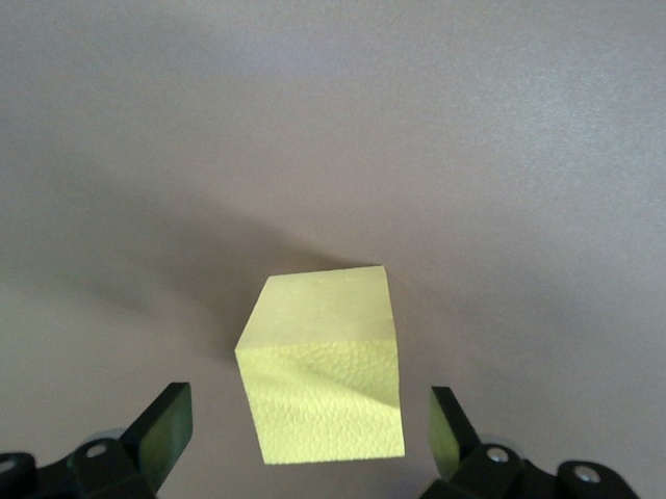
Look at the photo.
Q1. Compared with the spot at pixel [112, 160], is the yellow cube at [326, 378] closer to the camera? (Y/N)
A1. Y

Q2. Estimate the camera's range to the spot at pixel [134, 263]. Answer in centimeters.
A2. 20.5 centimeters

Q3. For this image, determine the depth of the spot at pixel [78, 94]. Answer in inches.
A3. 6.9 inches

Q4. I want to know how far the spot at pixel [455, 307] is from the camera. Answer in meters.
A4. 0.208 meters

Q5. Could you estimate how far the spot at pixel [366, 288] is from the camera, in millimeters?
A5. 181 millimeters

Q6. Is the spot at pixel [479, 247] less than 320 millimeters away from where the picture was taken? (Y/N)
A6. Y

